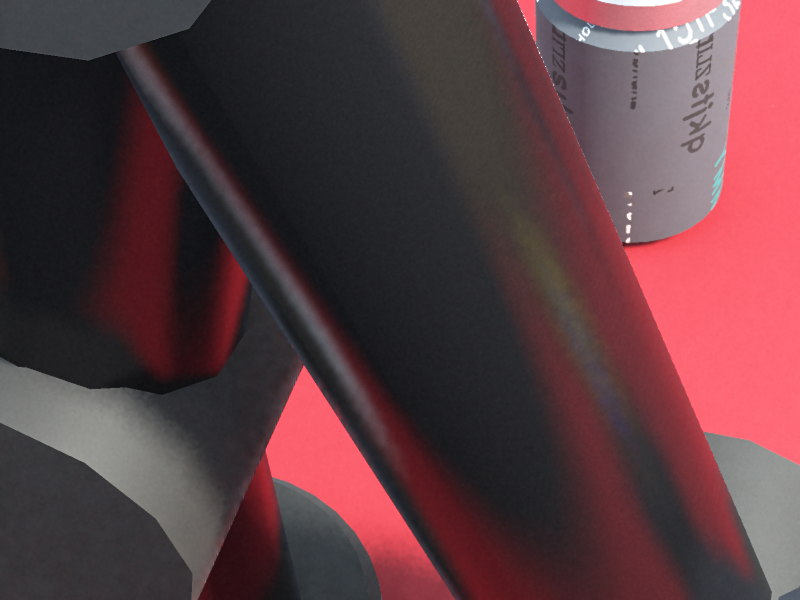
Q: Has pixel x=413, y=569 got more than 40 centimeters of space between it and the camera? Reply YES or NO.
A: YES
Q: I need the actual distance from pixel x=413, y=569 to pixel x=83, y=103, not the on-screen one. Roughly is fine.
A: 30 centimeters
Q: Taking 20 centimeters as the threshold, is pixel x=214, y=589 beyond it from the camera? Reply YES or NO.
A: YES
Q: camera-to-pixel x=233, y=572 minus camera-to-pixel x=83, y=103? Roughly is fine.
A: 15 centimeters
